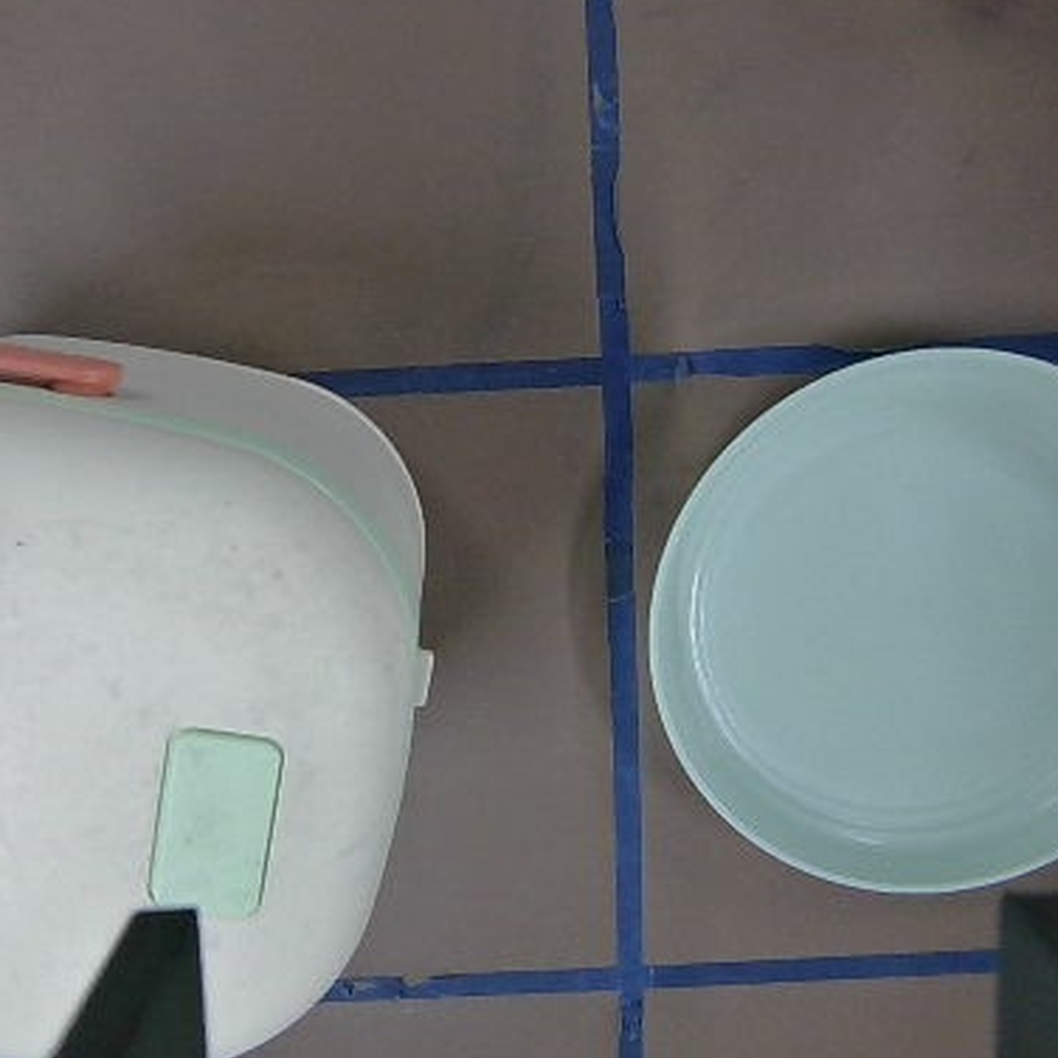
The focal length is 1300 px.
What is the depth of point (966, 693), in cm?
47.6
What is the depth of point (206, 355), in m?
0.460
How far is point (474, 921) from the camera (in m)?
0.503
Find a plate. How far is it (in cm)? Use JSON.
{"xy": [935, 603], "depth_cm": 47.0}
